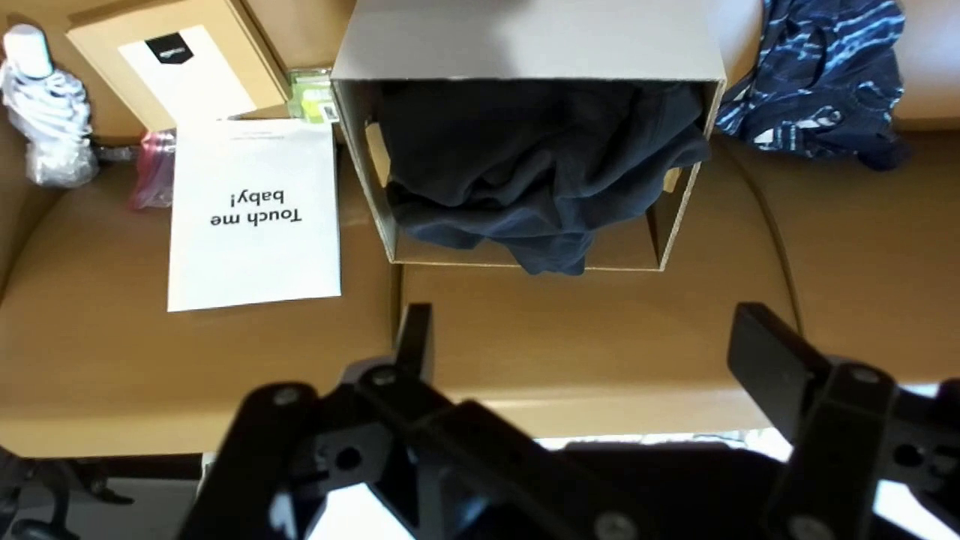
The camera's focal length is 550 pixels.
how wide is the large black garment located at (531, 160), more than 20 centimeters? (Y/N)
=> Y
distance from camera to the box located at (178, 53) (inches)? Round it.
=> 29 inches
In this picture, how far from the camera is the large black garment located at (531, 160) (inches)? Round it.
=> 22 inches
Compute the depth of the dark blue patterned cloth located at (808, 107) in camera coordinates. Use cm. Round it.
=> 87 centimeters
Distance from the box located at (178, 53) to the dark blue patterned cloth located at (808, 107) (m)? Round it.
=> 0.93 meters
